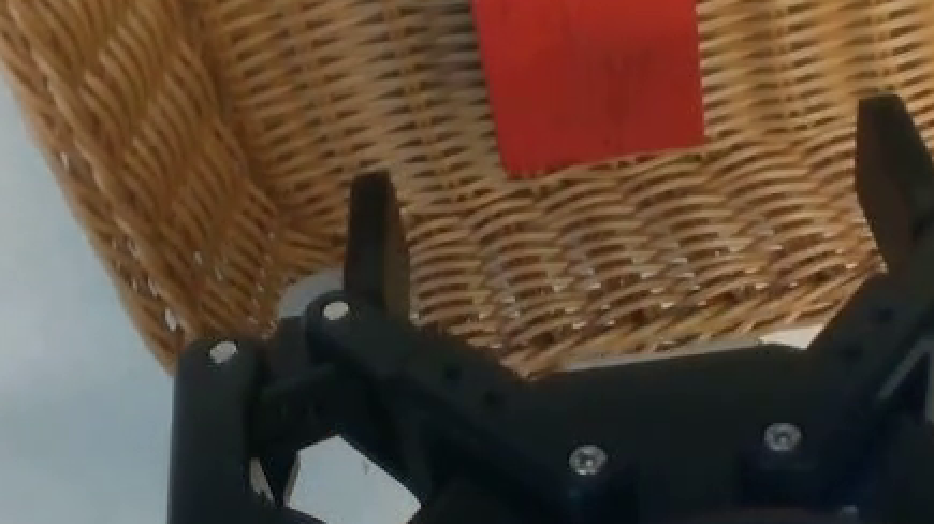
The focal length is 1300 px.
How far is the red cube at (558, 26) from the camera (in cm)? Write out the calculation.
Real size ≈ 4.8 cm
Opposite edges: (480, 40), (694, 3)
Size in the image = √((694 − 480)² + (40 − 3)²) = 217 px
Depth = focal length × real size / size in the image = 1300 × 4.8 / 217 = 28.8 cm
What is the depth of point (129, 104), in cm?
32.5
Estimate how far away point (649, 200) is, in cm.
37.4
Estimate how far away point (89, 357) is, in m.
0.432
